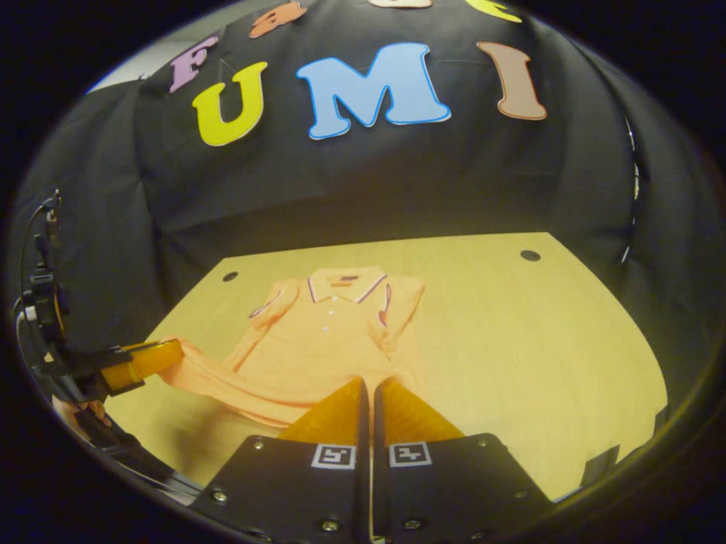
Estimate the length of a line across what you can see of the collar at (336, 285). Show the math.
True span ~ 15.4 cm
Opposite edges: (308, 286), (379, 284)
Span in pixels = sqrt((379 - 308)**2 + (286 - 284)**2) = 71 px
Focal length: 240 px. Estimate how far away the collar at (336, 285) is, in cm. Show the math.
Depth = focal length * true span / span in pixels = 240 * 15.4 / 71 = 52.1 cm
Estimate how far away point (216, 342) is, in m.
0.398
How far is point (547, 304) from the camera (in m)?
0.355
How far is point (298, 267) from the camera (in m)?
0.621
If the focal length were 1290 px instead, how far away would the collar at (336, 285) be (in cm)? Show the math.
Depth = focal length * true span / span in pixels = 1290 * 15.4 / 71 = 279.8 cm
